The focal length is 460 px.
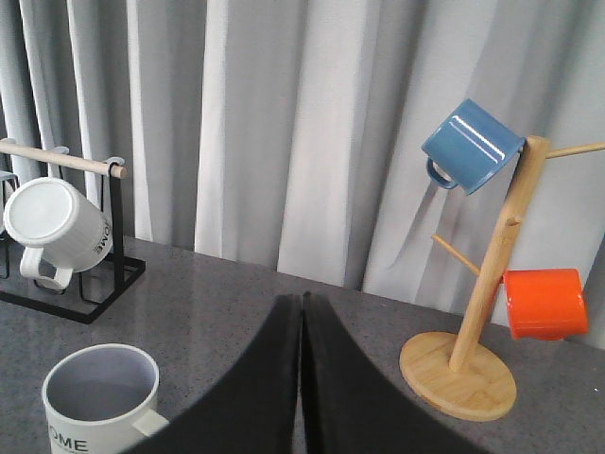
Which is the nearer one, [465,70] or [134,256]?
[465,70]

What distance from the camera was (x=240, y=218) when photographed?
0.715 meters

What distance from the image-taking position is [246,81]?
2.037 feet

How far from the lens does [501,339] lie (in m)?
0.628

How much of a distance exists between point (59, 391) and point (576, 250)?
0.576 metres

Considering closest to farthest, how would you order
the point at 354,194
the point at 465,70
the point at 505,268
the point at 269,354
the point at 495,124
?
the point at 269,354 < the point at 495,124 < the point at 505,268 < the point at 465,70 < the point at 354,194

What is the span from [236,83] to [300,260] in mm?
271

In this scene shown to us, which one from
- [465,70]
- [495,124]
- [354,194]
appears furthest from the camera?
[354,194]

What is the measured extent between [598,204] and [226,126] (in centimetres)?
46.9

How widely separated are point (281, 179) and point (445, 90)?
0.839 feet

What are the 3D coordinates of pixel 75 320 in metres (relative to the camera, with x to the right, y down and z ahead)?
(-0.267, 0.124, 0.559)

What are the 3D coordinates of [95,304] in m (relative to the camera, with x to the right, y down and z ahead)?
(-0.255, 0.110, 0.585)

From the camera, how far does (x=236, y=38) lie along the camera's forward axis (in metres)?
0.584

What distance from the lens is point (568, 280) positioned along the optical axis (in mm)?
459

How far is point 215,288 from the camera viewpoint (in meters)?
0.656

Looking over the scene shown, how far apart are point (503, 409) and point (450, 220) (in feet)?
0.764

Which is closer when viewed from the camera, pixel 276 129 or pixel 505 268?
pixel 505 268

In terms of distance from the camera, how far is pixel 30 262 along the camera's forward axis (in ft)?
1.614

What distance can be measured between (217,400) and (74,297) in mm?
593

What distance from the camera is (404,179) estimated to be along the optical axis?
607 mm

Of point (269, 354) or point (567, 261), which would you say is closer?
point (269, 354)

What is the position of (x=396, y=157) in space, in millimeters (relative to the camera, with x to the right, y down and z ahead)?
(126, -76, 605)

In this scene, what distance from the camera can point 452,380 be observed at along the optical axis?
52.8 cm
